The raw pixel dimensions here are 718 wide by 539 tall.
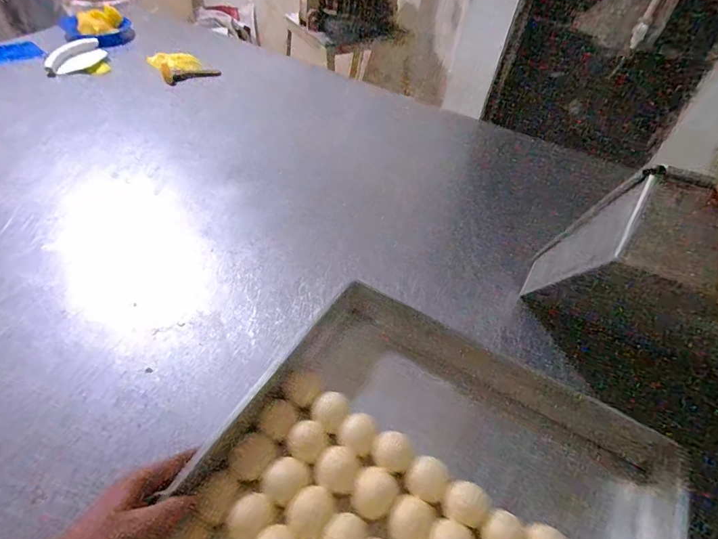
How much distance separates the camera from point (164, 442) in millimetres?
450

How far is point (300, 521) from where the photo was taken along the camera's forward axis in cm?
39.1

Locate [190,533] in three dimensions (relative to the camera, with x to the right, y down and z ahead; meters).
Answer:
(-0.144, 0.226, 0.354)

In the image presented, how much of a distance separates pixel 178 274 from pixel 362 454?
1.181 feet

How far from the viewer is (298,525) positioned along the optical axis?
38.8cm

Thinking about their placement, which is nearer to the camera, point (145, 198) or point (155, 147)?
point (145, 198)

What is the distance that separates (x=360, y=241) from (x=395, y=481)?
1.236ft

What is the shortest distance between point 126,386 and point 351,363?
26.4cm

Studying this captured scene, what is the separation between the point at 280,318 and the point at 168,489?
0.253 meters

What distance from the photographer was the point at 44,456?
42.8 centimetres

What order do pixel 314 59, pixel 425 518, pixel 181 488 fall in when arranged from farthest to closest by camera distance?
pixel 314 59 > pixel 425 518 > pixel 181 488

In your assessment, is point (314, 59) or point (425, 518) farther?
point (314, 59)

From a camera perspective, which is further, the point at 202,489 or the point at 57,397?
the point at 57,397

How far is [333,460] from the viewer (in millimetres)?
434

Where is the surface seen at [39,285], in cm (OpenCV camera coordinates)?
(-42.9, 2.2, 55.7)

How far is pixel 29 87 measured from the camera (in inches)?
34.66

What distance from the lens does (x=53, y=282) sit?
1.838 ft

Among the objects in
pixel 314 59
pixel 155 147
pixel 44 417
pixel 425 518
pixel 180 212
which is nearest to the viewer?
pixel 425 518

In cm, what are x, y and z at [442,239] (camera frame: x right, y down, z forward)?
(13.9, -5.0, 70.6)

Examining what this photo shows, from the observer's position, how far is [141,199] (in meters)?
0.696

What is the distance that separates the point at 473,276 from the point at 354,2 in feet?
5.139

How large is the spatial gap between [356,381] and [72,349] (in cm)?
34.8

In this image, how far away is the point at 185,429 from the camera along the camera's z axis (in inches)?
18.17
